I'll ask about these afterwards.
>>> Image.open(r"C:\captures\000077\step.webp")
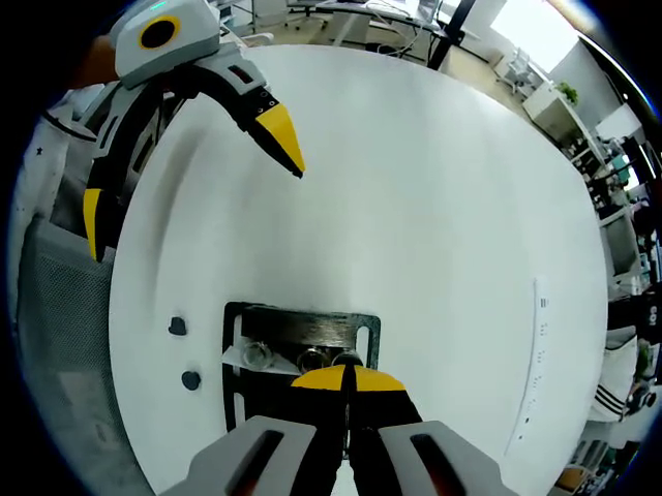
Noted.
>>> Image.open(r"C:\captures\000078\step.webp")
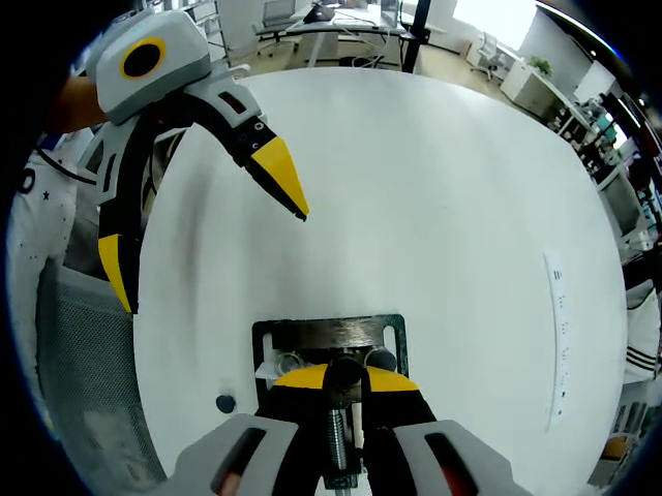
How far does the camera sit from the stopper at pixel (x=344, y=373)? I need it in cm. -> around 10 cm
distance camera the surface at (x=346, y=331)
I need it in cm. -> around 14 cm
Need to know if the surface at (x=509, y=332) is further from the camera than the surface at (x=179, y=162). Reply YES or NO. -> NO
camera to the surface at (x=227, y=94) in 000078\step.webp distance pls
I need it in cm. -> around 10 cm
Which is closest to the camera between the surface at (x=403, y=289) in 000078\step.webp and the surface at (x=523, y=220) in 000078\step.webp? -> the surface at (x=403, y=289) in 000078\step.webp
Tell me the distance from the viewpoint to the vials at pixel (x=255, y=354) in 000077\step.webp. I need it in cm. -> around 13 cm
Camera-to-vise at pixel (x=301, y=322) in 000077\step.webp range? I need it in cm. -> around 14 cm
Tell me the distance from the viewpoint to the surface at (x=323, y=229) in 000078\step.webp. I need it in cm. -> around 22 cm
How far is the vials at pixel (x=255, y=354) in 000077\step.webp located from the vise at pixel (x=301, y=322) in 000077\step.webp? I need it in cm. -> around 4 cm
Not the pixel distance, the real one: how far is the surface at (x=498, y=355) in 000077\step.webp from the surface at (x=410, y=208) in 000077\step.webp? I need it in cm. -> around 21 cm
